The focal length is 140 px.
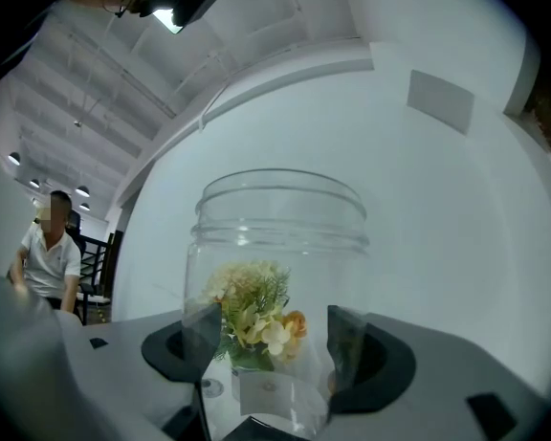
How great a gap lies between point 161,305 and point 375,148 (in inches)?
38.04

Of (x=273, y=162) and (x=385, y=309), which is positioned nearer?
(x=385, y=309)

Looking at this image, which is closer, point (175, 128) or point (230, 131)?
point (230, 131)

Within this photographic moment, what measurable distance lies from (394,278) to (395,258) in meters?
0.040

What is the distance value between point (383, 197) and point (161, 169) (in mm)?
1641

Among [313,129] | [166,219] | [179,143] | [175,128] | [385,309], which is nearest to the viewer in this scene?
[385,309]

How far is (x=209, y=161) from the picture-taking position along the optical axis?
689 mm

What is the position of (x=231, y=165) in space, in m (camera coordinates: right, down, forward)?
(-0.189, -0.238, 0.584)

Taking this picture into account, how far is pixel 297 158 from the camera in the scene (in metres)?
0.443

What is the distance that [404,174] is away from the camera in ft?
0.931

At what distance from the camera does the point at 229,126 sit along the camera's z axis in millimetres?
773

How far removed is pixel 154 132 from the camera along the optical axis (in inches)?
103.64

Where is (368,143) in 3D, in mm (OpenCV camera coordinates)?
(272, -229, 357)

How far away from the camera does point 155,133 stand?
265.3 cm

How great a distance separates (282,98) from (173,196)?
0.826 metres

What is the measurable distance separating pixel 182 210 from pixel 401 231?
2.653 ft

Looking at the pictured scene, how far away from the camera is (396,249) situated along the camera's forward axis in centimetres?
24.0

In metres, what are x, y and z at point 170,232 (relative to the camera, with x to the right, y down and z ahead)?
(-0.505, 0.054, 0.604)

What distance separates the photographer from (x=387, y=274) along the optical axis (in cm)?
23.1

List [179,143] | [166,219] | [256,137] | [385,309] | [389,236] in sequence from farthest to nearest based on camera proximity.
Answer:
[179,143] > [166,219] > [256,137] > [389,236] > [385,309]

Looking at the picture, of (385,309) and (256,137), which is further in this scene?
(256,137)

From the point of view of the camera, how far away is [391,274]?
8.96 inches

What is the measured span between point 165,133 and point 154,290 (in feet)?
7.816
